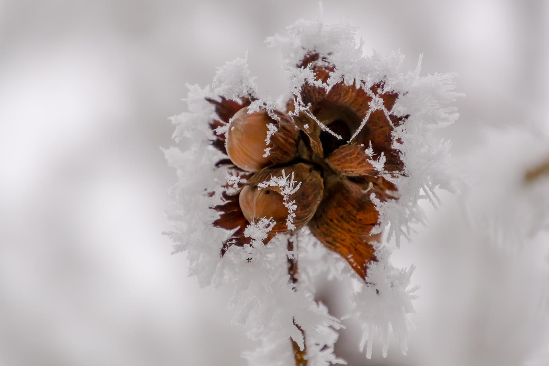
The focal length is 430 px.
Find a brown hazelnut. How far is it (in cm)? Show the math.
Position in the image: (248, 140)
Opposite edges: (247, 107), (247, 170)
Apparent span = 170 - 107 = 63 px
Real span ≈ 1.5 cm
Depth = focal length * real span / apparent span = 430 * 1.5 / 63 = 10.2 cm
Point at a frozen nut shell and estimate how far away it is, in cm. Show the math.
Position in the image: (275, 198)
Opposite edges: (241, 207), (323, 185)
Apparent span = sqrt((323 - 241)^2 + (207 - 185)^2) = 85 px
Real span ≈ 2.0 cm
Depth = focal length * real span / apparent span = 430 * 2.0 / 85 = 10.1 cm
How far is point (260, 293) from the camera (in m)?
0.102
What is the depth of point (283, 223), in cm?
10.0
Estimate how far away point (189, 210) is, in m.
0.115
